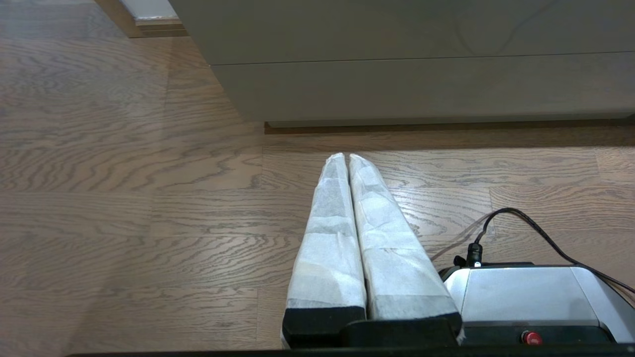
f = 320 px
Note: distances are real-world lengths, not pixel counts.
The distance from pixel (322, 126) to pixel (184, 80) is 17.8 in.
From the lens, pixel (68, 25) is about 41.5 in away.
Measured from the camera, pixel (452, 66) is 23.3 in away.
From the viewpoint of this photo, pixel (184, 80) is 38.7 in away.
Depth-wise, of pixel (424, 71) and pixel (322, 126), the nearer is pixel (424, 71).
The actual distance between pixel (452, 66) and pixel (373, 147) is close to 13.4 in.
